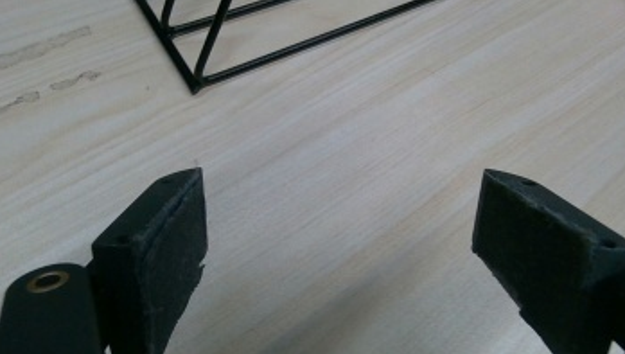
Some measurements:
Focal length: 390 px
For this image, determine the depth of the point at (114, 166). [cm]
roughly 14.2 cm
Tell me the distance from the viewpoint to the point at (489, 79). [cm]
roughly 18.6 cm
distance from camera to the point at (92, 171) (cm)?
roughly 14.0 cm
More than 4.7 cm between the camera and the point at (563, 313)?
yes
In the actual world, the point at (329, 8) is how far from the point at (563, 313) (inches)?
roughly 6.7 in
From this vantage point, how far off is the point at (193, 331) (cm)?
roughly 11.9 cm
